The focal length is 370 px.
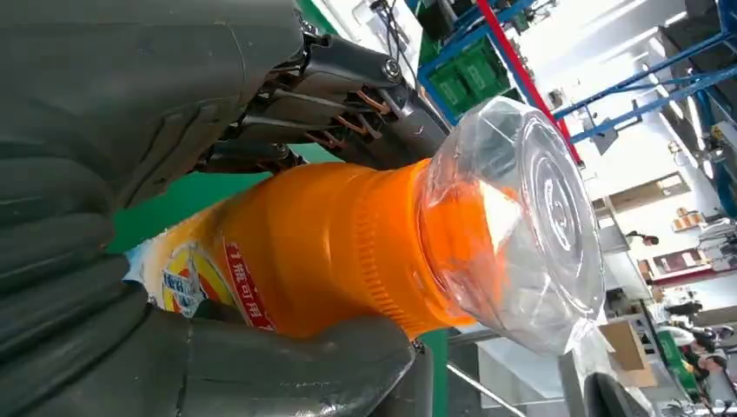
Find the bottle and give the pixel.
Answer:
(348, 253)

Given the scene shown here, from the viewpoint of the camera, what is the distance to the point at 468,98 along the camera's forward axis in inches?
109.37
